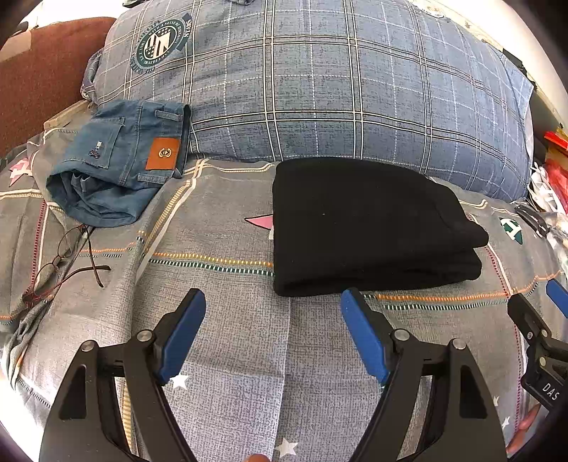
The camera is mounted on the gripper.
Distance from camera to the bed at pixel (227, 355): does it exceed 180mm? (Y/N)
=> N
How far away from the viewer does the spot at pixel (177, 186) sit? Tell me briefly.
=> Maybe 294mm.
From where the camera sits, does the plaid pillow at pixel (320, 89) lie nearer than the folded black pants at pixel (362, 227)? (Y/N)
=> N
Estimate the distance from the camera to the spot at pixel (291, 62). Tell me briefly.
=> Close to 300mm.
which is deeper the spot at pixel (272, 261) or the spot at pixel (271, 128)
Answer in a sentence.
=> The spot at pixel (271, 128) is deeper.
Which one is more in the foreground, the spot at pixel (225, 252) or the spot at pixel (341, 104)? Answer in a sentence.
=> The spot at pixel (225, 252) is the nearer one.
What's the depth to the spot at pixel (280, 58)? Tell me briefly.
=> Around 299mm.
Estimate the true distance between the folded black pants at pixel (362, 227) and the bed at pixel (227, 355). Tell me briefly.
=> Just about 138mm.
